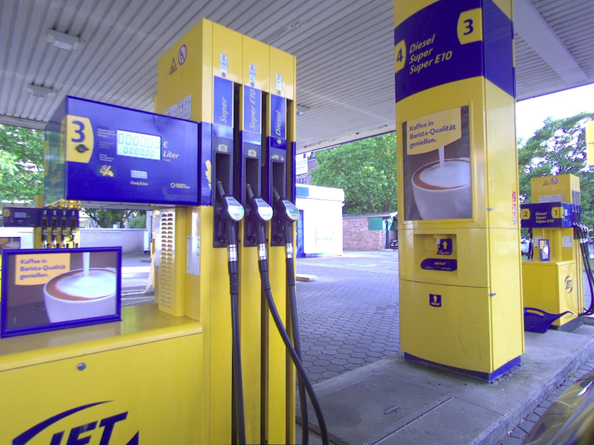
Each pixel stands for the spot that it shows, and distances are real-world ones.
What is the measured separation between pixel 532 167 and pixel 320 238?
14413mm

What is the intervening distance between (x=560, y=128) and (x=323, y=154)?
22.3 metres

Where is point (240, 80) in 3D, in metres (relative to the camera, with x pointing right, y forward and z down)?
(-0.23, 1.45, -0.54)

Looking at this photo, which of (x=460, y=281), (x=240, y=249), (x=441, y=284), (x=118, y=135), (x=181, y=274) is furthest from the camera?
(x=240, y=249)

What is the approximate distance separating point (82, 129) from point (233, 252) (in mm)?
18775

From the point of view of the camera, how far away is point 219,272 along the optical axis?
13775 mm

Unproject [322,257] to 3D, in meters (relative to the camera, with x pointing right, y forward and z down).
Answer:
(1.61, 23.83, 2.14)

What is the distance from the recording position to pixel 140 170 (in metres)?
1.23

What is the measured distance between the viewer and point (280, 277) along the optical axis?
10.9m

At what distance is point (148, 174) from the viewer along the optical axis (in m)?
1.46

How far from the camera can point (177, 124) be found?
154 centimetres

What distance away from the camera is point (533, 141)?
24.1 m

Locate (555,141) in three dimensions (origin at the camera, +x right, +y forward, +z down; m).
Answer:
(16.80, 25.31, -5.14)

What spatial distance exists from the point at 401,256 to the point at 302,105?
2.54 m

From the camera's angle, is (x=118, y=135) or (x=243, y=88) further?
(x=243, y=88)

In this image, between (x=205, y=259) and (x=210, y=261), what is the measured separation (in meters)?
0.93

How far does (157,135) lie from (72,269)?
7.57 meters

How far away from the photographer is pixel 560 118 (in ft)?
78.4

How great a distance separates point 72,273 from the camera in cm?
749

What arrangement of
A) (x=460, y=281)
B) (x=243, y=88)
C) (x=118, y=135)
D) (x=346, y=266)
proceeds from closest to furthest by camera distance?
(x=118, y=135), (x=243, y=88), (x=460, y=281), (x=346, y=266)

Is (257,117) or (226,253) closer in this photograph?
(257,117)

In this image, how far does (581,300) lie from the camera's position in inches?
353

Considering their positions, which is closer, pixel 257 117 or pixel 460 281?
pixel 257 117
